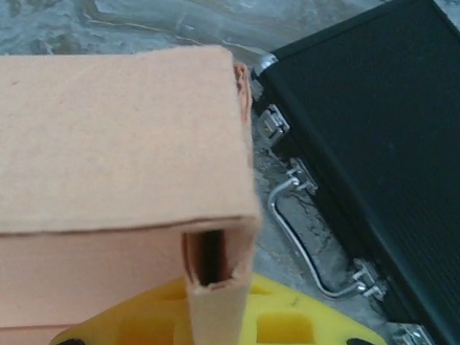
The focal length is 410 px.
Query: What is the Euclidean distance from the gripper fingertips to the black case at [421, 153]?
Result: approx 28.9 cm
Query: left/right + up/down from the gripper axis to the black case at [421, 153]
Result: To center the black case at [421, 153] on the tool axis, the gripper moves 17.0 cm right and 7.7 cm down.
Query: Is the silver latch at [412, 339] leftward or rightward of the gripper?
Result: Right.
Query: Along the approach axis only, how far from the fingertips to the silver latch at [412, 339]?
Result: About 13.8 cm.
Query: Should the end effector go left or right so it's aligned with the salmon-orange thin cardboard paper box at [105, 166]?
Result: That's left.
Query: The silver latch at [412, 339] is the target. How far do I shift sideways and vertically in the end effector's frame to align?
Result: It's 14.8 cm right and 18.7 cm down in the gripper's frame.
